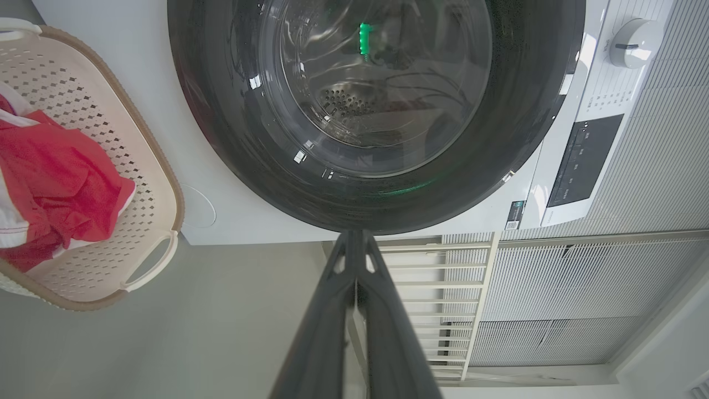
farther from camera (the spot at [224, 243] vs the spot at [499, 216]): the spot at [224, 243]
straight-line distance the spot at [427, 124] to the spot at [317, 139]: 17.7 cm
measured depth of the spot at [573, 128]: 39.3 cm
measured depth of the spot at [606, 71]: 34.8 cm
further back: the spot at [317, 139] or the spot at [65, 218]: the spot at [317, 139]
